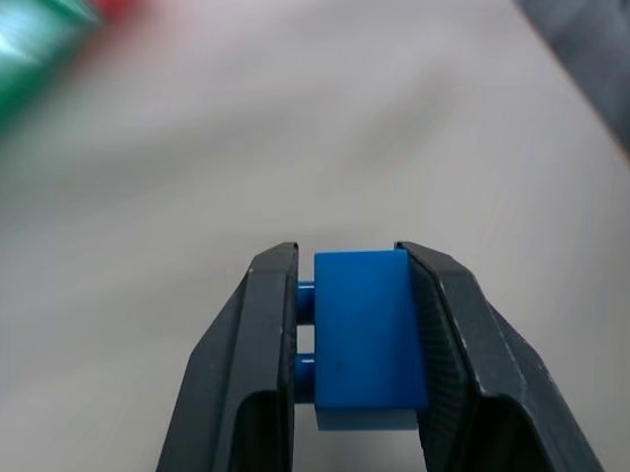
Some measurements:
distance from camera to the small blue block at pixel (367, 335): 8.0 cm.
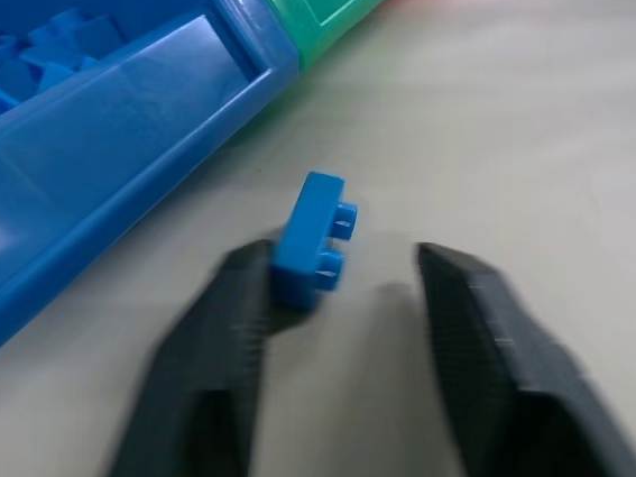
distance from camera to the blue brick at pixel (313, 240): 10.0 cm.
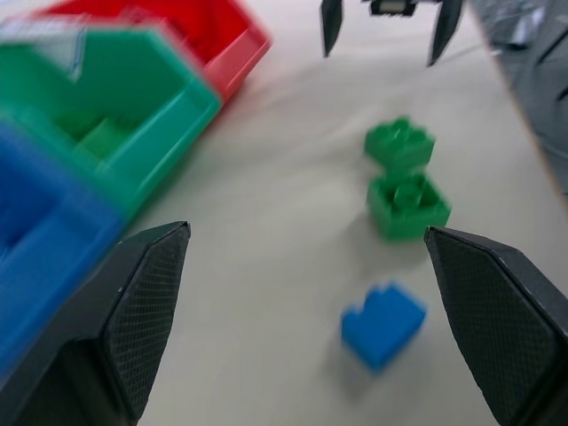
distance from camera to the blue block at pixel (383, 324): 14.2 cm.
